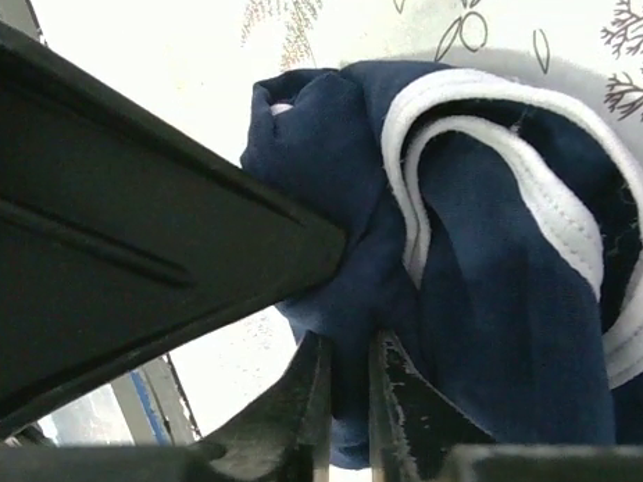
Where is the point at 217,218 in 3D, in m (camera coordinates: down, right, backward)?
(-0.004, -0.020, -0.118)

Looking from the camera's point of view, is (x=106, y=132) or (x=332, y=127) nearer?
(x=106, y=132)

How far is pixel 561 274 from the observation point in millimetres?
99

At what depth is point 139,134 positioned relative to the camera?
0.104 meters

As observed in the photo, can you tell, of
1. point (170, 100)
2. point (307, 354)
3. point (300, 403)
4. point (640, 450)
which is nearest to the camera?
point (640, 450)

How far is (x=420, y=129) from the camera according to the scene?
0.378 ft

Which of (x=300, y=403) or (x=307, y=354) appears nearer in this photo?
(x=300, y=403)

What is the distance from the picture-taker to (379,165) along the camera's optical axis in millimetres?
125

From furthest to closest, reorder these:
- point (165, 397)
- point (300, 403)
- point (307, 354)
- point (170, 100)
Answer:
point (165, 397) → point (170, 100) → point (307, 354) → point (300, 403)

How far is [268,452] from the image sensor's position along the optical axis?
0.241 feet

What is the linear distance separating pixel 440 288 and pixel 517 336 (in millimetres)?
19

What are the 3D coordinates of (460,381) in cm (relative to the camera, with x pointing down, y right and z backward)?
(2.8, 2.8, -11.7)

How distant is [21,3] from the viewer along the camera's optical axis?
307 millimetres

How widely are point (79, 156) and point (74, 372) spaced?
0.123 feet

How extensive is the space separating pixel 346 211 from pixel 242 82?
7.1 centimetres

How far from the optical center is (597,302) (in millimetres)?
97

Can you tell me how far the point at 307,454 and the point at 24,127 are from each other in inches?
2.58

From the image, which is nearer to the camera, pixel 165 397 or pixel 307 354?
pixel 307 354

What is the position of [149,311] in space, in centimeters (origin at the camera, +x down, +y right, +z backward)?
(1.3, -3.2, -11.4)

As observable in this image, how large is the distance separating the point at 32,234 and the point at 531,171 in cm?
8.3

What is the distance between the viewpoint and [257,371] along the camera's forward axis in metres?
0.237

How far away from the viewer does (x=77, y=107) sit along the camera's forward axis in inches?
3.87
